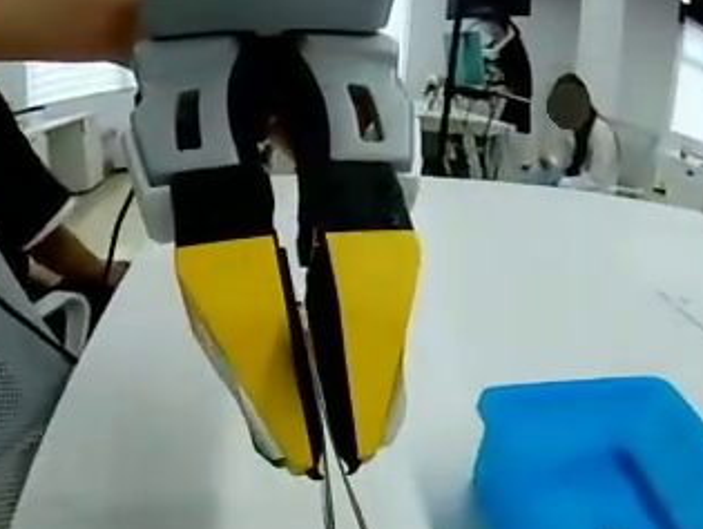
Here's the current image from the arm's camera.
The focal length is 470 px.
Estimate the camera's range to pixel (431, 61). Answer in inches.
161.2 inches.

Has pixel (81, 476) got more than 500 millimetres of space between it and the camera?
no

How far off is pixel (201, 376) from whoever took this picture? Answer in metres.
Estimated at 0.293 metres.

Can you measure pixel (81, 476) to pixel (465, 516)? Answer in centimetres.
It comes to 20.2 centimetres.

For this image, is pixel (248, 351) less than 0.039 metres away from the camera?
no

